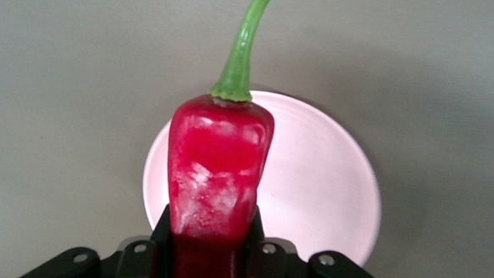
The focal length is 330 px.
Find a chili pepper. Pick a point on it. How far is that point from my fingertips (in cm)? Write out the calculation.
Where the fingertips would meet: at (211, 236), depth ~ 16.4 cm
Chili pepper: at (221, 133), depth ~ 11.0 cm
Forward = object depth - fingertip depth = 11.0 - 16.4 = -5.4 cm
Right of the fingertips ~ 0.7 cm
Down from the fingertips ~ -5.5 cm
Distance = sqrt(forward**2 + right**2 + down**2) = sqrt((-5.4)**2 + 0.7**2 + (-5.5)**2) = 7.7 cm
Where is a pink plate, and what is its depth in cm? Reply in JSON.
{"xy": [319, 203], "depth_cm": 28.3}
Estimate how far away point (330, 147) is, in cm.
26.8
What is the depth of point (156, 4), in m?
0.280
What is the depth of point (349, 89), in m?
0.263
